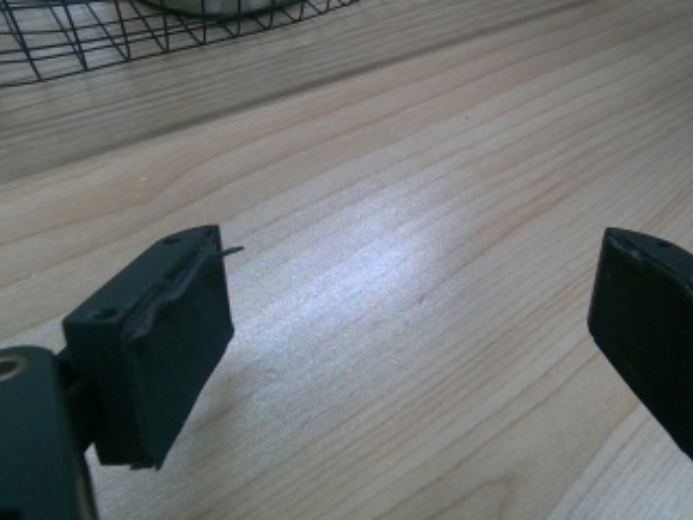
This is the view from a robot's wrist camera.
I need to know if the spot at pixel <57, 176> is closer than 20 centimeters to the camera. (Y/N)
Y

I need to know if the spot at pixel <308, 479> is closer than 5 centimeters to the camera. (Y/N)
N

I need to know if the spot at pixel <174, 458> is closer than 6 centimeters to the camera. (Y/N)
N

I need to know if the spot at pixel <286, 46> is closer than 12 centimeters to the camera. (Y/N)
N

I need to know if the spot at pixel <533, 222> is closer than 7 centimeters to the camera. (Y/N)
N

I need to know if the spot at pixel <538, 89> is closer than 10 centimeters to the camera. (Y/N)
N

